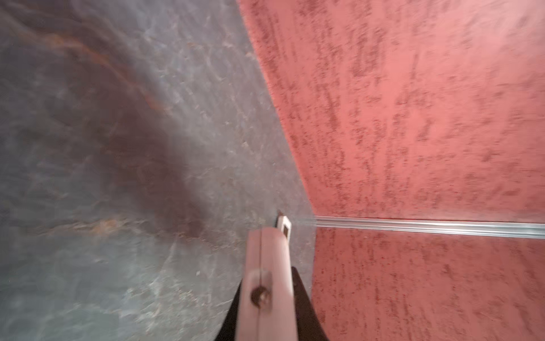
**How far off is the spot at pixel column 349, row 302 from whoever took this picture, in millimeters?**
Around 686 mm

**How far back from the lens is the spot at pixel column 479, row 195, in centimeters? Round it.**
Around 56 cm

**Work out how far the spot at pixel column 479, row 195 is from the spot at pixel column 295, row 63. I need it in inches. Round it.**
Around 26 in

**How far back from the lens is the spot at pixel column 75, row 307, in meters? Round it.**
Around 0.12 m

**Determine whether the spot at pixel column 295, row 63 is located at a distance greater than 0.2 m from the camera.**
Yep

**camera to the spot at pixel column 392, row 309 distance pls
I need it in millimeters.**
Around 634 mm

